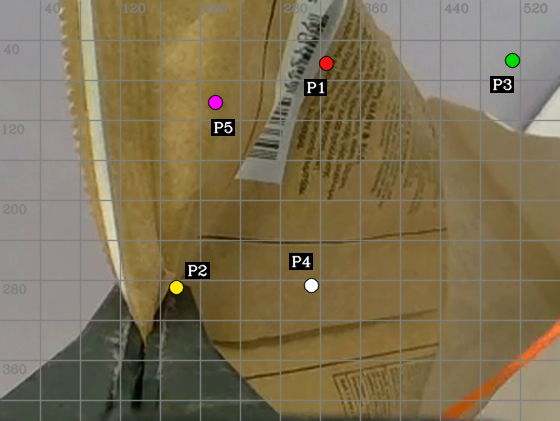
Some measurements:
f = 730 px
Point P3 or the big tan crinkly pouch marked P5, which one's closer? the big tan crinkly pouch marked P5
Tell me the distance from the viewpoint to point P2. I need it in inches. 5.4 inches
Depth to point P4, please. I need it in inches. 6.7 inches
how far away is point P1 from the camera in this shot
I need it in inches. 5.8 inches
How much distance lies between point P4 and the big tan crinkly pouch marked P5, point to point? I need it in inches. 2.5 inches
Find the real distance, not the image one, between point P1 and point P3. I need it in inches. 21.9 inches
